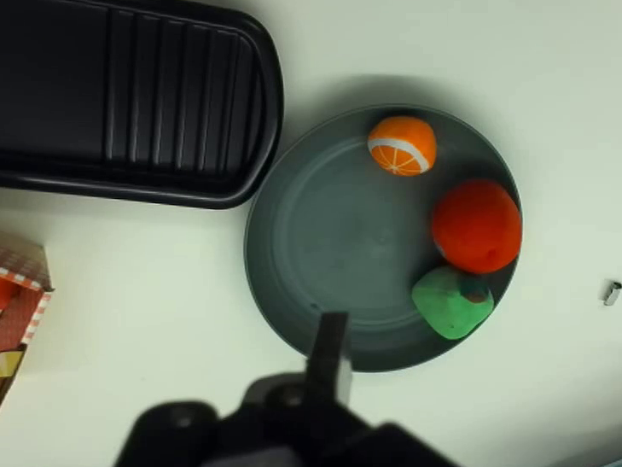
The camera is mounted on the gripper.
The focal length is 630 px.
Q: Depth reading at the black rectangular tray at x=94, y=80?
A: around 49.8 centimeters
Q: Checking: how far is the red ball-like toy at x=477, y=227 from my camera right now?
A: around 50.1 centimeters
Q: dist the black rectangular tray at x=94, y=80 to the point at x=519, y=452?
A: around 57.2 centimeters
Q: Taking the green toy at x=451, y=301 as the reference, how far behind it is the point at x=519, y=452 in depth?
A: around 16.1 centimeters
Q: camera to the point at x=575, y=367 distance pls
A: around 65.4 centimeters
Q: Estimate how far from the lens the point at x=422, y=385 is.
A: around 63.7 centimeters
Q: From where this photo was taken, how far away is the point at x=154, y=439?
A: around 10.5 centimeters
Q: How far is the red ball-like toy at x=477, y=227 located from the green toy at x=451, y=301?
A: around 7.0 centimeters
